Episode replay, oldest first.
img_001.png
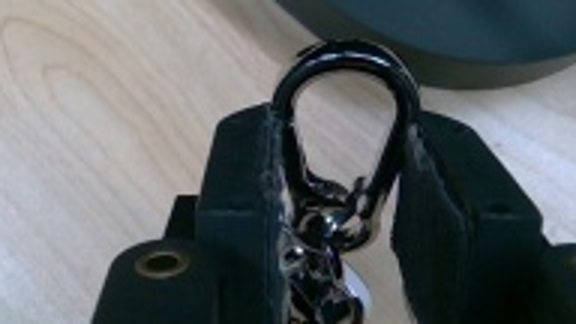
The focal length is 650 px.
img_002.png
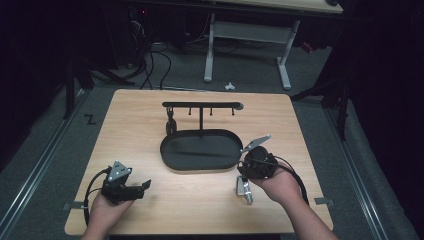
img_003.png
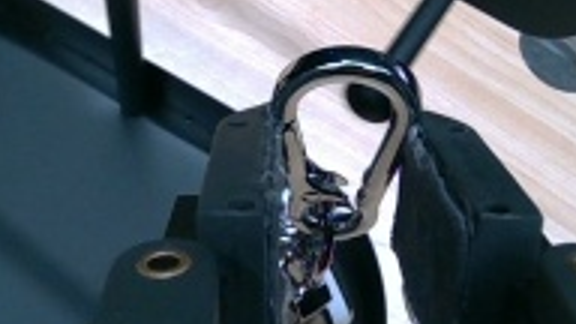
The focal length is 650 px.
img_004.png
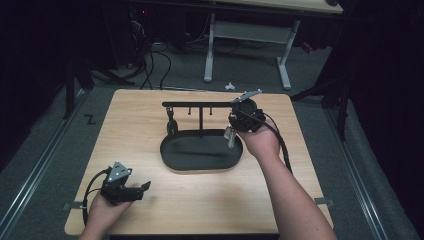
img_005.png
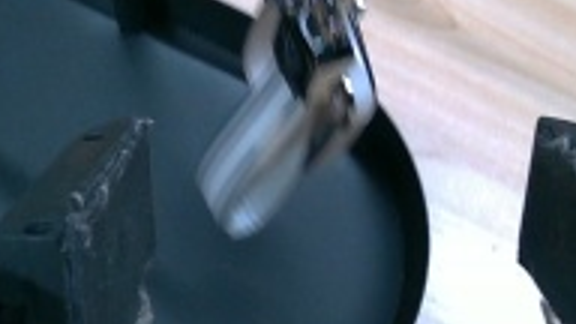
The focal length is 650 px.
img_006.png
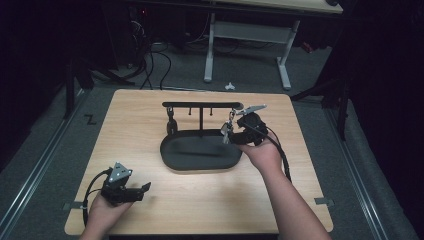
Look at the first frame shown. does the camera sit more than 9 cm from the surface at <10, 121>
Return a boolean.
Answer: True
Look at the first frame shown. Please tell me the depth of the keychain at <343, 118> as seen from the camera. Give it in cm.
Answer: 20.6 cm.
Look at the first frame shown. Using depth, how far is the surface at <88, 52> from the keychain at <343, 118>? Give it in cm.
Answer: 8.4 cm.
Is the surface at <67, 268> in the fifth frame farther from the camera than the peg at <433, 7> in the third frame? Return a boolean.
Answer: False
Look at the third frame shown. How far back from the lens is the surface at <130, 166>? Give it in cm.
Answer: 28.9 cm.
